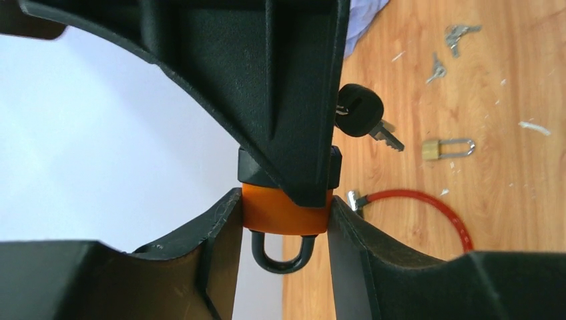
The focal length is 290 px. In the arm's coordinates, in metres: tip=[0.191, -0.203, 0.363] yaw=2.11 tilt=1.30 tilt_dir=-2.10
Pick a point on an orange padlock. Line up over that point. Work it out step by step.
Orange padlock: at (284, 213)
Spot straight below the gripper: (557, 204)
Error right in the image ≈ 0.016 m, after correcting for the viewing angle (in raw pixels, the point is left of the landing spot)
Error up in the image ≈ -0.006 m
Image right, in the arm's axes = (cos(yaw), sin(yaw)) = (cos(2.11), sin(2.11)) = (-0.513, 0.858)
Image up, in the arm's axes = (-sin(yaw), cos(yaw)) = (-0.858, -0.513)
Move = error right × image right + error up × image up = 0.016 × (-0.513, 0.858) + (-0.006) × (-0.858, -0.513) = (-0.003, 0.017) m
Target = tip + move = (0.191, -0.203) + (-0.003, 0.017) = (0.188, -0.186) m
Length of the move = √((-0.003)² + 0.017²) = 0.017 m
Lined up before the move (within 0.02 m)? 0.017 < 0.02, so yes
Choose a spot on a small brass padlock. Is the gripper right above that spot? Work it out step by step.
Small brass padlock: at (434, 149)
Spot straight below the gripper: (557, 204)
Error right in the image ≈ -0.132 m
Error up in the image ≈ 0.081 m
Image right, in the arm's axes = (cos(yaw), sin(yaw)) = (cos(2.11), sin(2.11)) = (-0.513, 0.858)
Image up, in the arm's axes = (-sin(yaw), cos(yaw)) = (-0.858, -0.513)
Move = error right × image right + error up × image up = -0.132 × (-0.513, 0.858) + 0.081 × (-0.858, -0.513) = (-0.002, -0.155) m
Target = tip + move = (0.191, -0.203) + (-0.002, -0.155) = (0.189, -0.358) m
Length of the move = √((-0.002)² + (-0.155)²) = 0.155 m
Lined up (within 0.02 m)? 0.155 ≥ 0.02, so no
